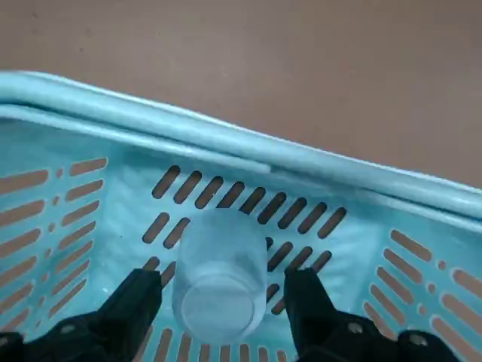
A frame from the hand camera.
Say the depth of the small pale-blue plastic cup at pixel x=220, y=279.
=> The small pale-blue plastic cup at pixel x=220, y=279 sits 6.5 in from the camera.
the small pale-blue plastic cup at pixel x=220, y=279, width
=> In reality, the small pale-blue plastic cup at pixel x=220, y=279 is 2.3 in wide.
